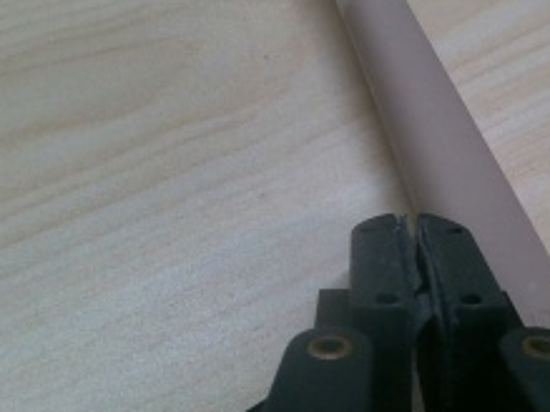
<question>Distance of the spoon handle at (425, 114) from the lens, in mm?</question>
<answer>93 mm</answer>
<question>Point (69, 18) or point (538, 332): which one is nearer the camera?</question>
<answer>point (538, 332)</answer>
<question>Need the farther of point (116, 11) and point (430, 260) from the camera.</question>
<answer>point (116, 11)</answer>
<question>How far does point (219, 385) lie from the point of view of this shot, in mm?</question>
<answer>102 mm</answer>
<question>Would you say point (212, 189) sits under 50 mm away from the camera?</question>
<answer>no</answer>
